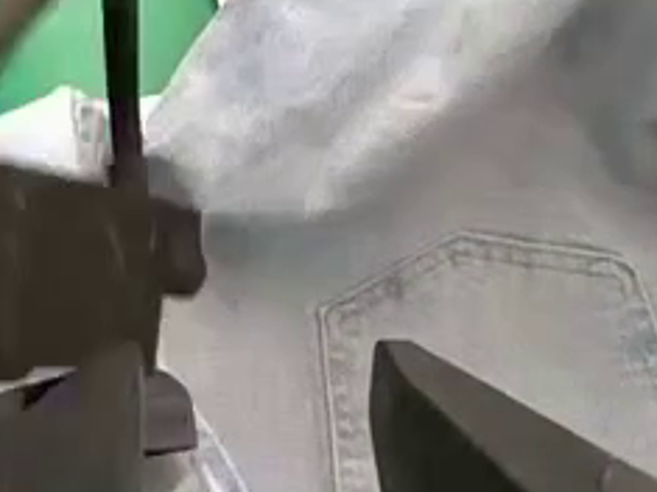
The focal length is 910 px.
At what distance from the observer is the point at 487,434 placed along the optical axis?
0.273 feet

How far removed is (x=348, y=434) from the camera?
364mm

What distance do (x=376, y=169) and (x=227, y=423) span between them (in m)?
0.11

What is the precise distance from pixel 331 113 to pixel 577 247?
136 mm

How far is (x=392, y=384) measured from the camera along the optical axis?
0.10 m

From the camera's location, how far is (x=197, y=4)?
0.48 meters

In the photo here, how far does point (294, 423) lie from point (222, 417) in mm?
30

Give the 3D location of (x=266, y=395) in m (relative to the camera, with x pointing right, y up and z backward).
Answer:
(-0.025, -0.059, -0.358)

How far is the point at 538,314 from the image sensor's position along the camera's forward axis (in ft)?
1.32

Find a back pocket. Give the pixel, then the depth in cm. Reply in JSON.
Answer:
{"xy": [540, 336], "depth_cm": 40.0}

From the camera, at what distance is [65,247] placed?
0.508ft

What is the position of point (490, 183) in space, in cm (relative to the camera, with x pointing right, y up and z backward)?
(6.9, 2.8, -41.4)

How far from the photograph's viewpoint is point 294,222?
0.36 meters

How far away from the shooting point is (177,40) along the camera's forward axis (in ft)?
1.52

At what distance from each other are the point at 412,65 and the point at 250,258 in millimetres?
100
